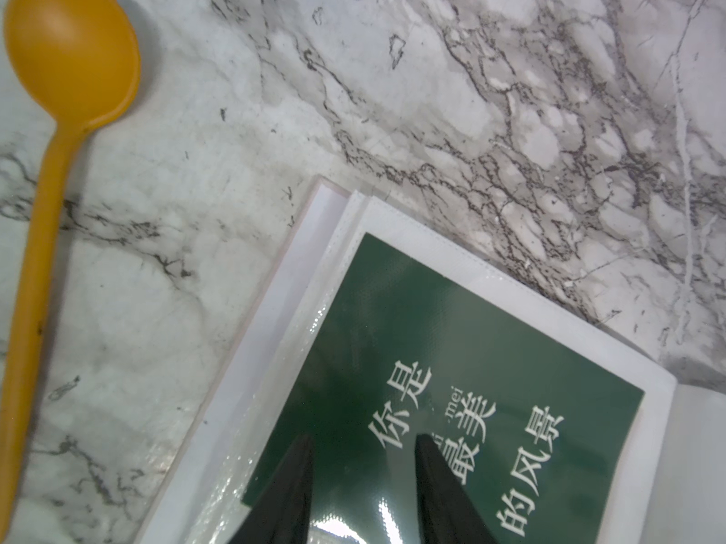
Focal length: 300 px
- the yellow spoon at pixel (54, 187) separation from fingertips: 12.8cm
